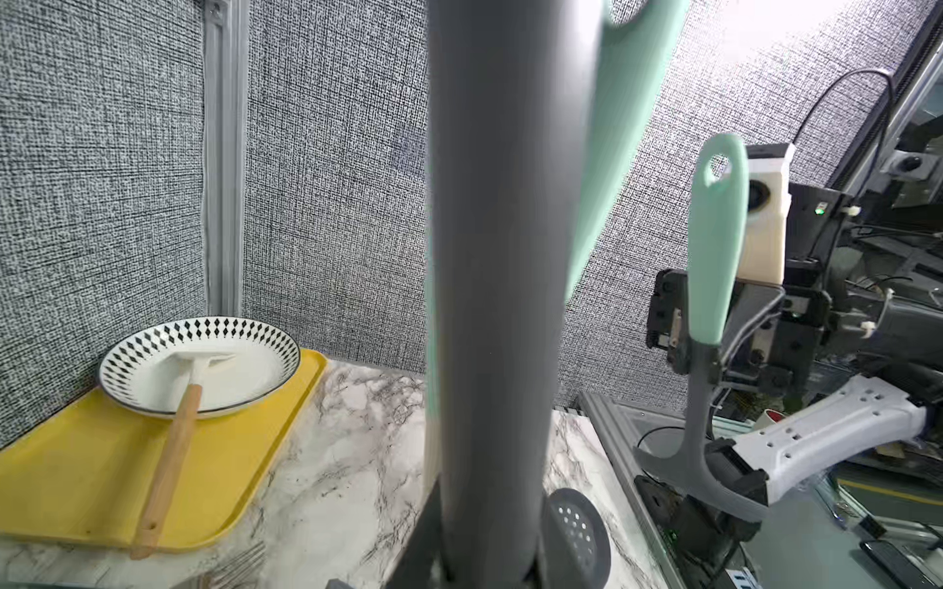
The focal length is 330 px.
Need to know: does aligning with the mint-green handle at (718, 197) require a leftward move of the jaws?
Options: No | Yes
No
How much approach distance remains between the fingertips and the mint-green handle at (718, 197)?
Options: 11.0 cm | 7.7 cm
7.7 cm
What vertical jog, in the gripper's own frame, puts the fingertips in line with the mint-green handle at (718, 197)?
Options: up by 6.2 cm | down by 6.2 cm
up by 6.2 cm
